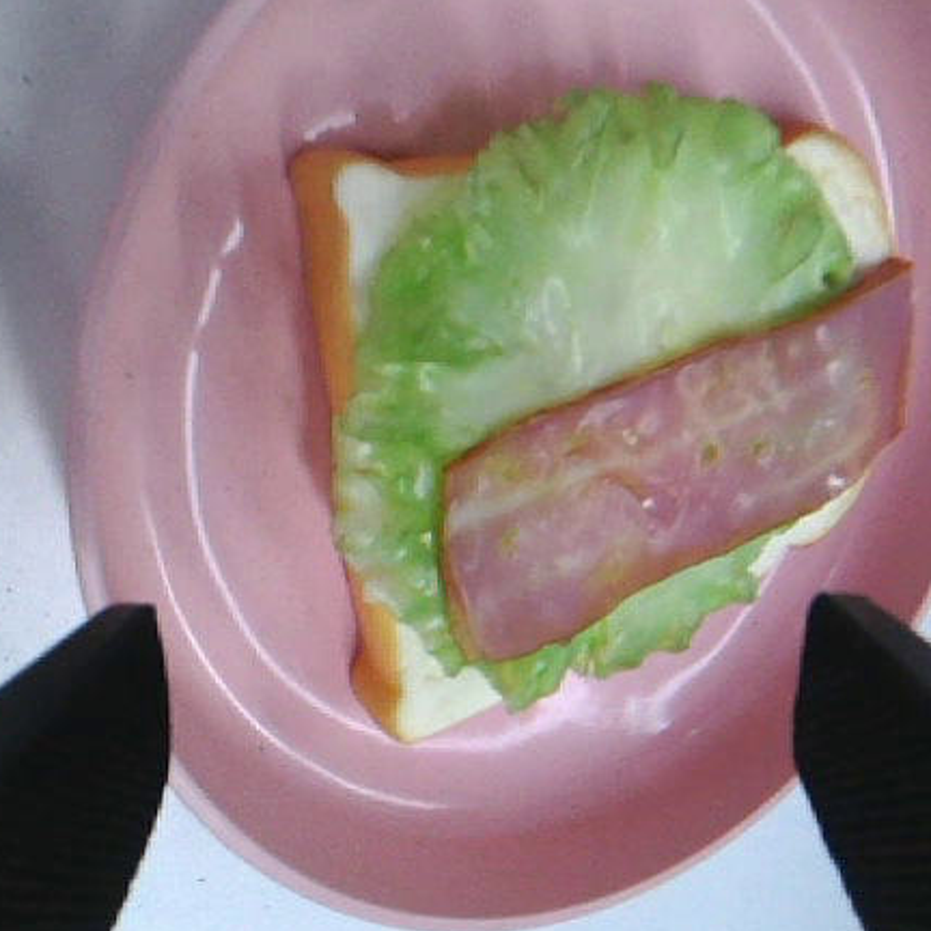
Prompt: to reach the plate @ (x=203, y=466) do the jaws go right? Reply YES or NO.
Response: NO

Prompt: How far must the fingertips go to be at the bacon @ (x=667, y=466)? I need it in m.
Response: 0.092 m away.

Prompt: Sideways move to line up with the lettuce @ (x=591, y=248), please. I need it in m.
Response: 0.021 m to the right.

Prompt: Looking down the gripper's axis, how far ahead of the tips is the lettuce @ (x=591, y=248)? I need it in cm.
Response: Something like 8.1 cm.

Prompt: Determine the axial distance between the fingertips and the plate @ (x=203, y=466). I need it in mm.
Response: Around 70 mm forward.

